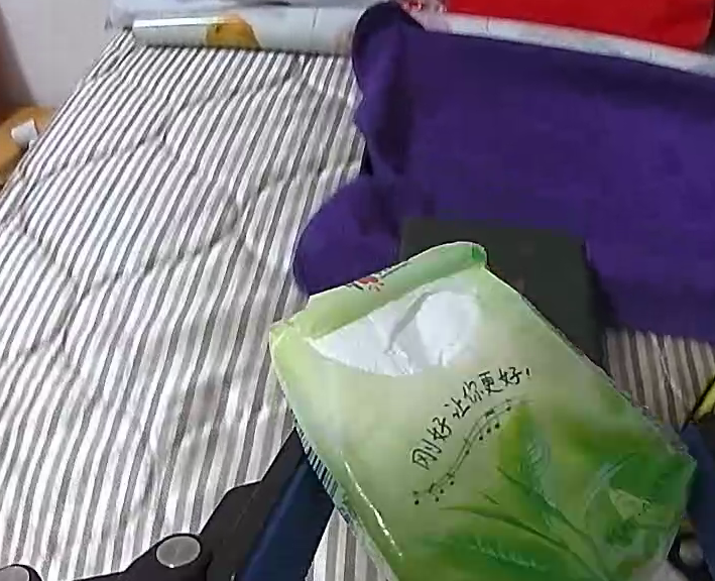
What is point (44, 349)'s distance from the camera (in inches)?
11.28

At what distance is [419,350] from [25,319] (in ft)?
0.875

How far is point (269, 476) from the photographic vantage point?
0.100 metres

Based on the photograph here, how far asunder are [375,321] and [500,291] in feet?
0.091

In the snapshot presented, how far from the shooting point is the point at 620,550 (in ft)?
0.300

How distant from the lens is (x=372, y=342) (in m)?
0.110

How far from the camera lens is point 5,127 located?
26.62 inches

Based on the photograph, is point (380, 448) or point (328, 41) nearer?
point (380, 448)

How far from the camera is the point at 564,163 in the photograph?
1.180 feet

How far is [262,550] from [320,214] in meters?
0.222

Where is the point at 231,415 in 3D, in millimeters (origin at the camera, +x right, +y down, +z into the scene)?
(-57, 54, 266)

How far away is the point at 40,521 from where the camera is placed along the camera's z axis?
23.2cm

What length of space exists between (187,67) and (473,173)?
9.28 inches

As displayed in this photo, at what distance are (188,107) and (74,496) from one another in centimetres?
26.5

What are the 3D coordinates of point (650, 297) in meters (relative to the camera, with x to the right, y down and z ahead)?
(0.136, 0.004, 0.266)

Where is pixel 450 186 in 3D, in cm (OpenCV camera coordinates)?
(5.2, -5.9, 34.6)

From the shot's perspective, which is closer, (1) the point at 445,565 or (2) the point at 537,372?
(1) the point at 445,565

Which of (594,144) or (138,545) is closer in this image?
(138,545)

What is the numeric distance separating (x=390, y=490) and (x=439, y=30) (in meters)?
0.375

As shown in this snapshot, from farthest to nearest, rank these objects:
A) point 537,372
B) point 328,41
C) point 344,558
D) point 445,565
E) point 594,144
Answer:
point 328,41
point 594,144
point 344,558
point 537,372
point 445,565

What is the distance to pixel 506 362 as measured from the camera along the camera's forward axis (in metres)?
0.110

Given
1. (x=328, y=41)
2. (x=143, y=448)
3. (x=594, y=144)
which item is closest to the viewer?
(x=143, y=448)

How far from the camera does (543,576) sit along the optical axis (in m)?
0.088
